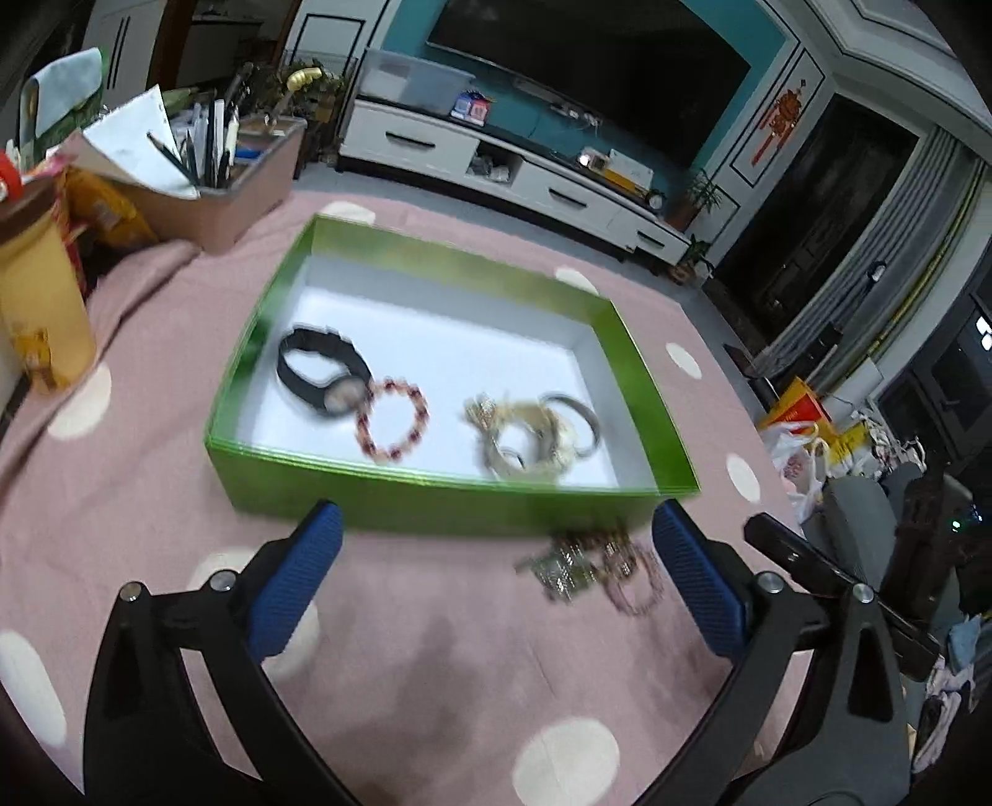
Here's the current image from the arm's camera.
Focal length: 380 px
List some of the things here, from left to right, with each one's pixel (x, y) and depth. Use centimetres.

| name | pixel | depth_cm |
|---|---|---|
| green box | [255, 478] | 13.7 |
| black wristwatch | [345, 394] | 21.8 |
| red bead bracelet | [394, 454] | 23.0 |
| clear plastic container | [431, 87] | 123.5 |
| white tv cabinet | [435, 147] | 144.5 |
| pink bracelet | [646, 558] | 25.5 |

